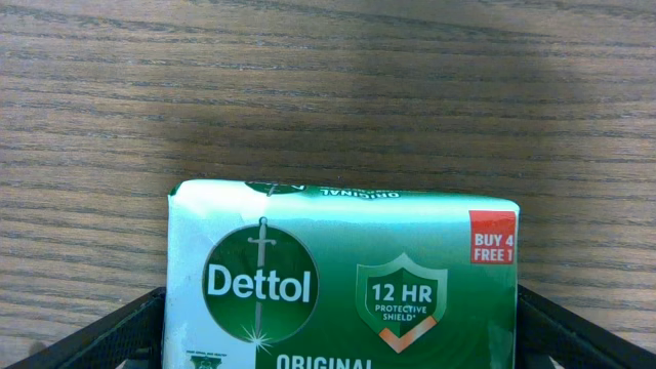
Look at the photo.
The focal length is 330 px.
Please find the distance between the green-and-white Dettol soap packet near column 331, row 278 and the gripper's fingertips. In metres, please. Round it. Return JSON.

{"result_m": 0.02}

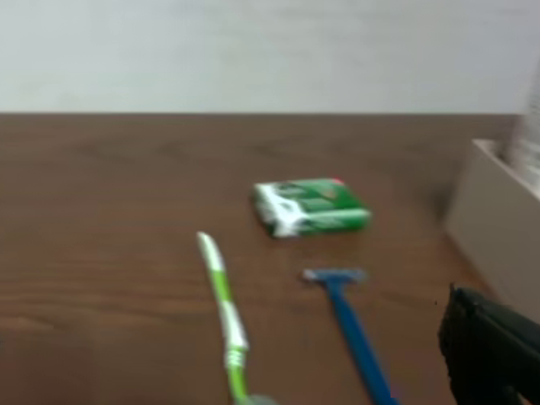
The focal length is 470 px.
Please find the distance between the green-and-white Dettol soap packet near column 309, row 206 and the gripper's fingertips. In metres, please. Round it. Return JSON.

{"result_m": 0.33}

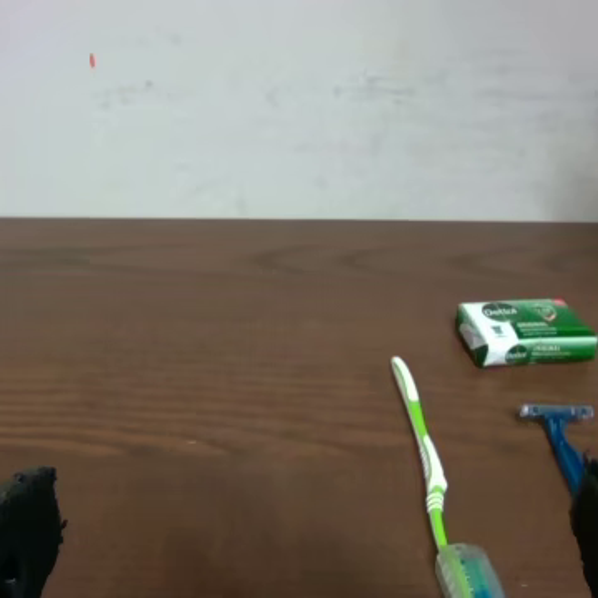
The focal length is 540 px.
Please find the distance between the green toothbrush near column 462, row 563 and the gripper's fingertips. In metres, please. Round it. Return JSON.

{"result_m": 0.19}

